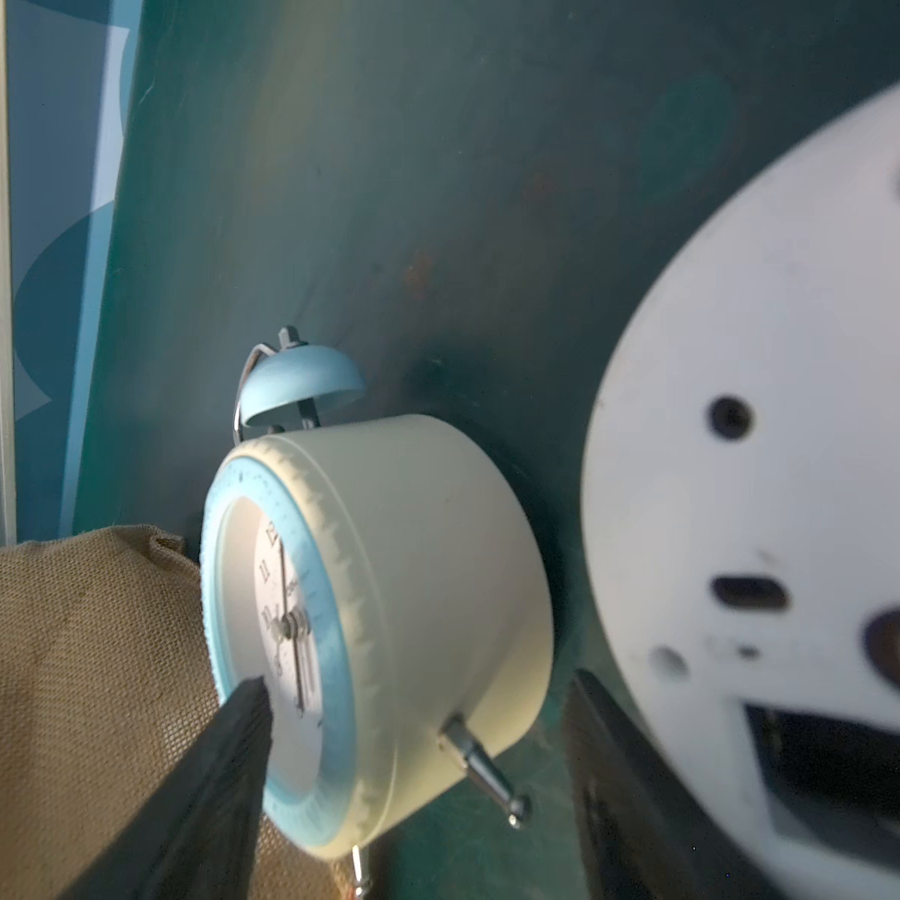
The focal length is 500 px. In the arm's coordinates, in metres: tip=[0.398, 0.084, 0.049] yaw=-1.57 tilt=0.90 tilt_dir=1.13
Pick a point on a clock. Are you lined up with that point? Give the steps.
Clock: at (384, 623)
Going straight down, the gripper lands at: (402, 724)
Error right in the image ~ -0.001 m
Error up in the image ~ 0.020 m
Image right, in the arm's axes = (cos(yaw), sin(yaw)) = (cos(-1.57), sin(-1.57)) = (0.001, -1.000)
Image up, in the arm's axes = (-sin(yaw), cos(yaw)) = (1.000, 0.001)
Move = error right * image right + error up * image up = -0.001 * (0.001, -1.000) + 0.020 * (1.000, 0.001) = (0.020, 0.001) m
Target = tip + move = (0.398, 0.084) + (0.020, 0.001) = (0.418, 0.085) m
Length of the move = sqrt(0.020**2 + 0.001**2) = 0.02002 m
Lined up (within 0.02 m)? 0.02002 >= 0.02, so no
